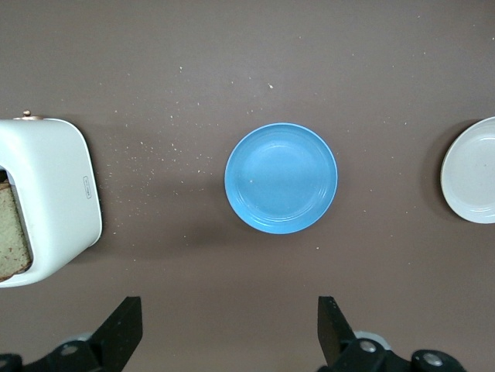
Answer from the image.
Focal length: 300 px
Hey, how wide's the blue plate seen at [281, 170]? It measures about 7.8 in.
